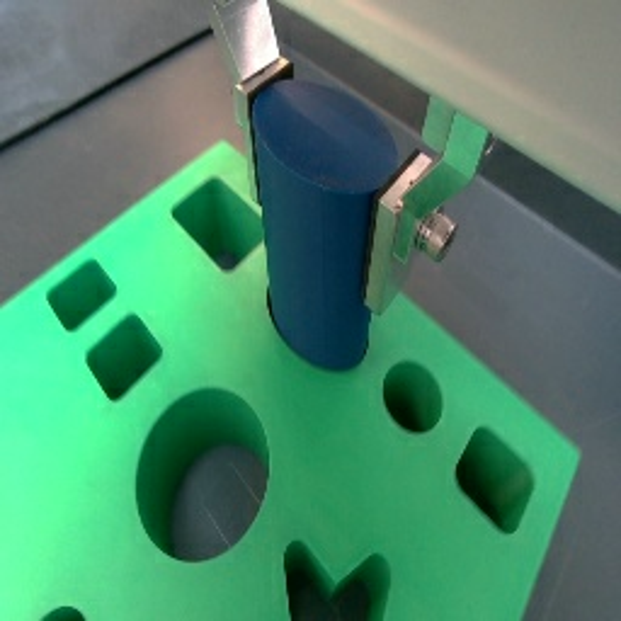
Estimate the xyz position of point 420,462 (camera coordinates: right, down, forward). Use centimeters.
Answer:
(4.7, 4.6, 15.2)

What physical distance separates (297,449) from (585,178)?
11.9 centimetres

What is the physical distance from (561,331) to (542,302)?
18mm

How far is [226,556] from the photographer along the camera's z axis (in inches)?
5.31

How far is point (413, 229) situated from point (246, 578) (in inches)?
4.13

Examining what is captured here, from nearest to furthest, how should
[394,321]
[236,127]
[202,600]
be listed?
[202,600]
[394,321]
[236,127]

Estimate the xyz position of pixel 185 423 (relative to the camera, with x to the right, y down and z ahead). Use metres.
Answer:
(-0.055, 0.039, 0.175)

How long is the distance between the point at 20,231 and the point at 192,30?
234 millimetres

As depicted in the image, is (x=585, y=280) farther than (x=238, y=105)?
Yes

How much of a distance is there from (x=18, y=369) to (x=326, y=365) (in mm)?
137

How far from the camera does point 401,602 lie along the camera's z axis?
13.0 centimetres

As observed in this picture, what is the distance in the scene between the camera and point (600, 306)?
0.250m

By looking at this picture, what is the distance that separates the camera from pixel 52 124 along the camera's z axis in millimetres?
330

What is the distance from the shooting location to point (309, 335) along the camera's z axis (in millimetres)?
155

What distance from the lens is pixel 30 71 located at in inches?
12.65

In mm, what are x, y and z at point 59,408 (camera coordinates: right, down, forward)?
(-103, 31, 159)

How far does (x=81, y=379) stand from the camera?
0.165 metres

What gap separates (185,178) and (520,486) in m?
0.210

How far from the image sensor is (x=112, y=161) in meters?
0.308

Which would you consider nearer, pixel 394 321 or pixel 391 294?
pixel 391 294

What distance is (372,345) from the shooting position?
0.176 meters

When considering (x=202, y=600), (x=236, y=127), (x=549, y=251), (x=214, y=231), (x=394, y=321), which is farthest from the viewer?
(x=236, y=127)
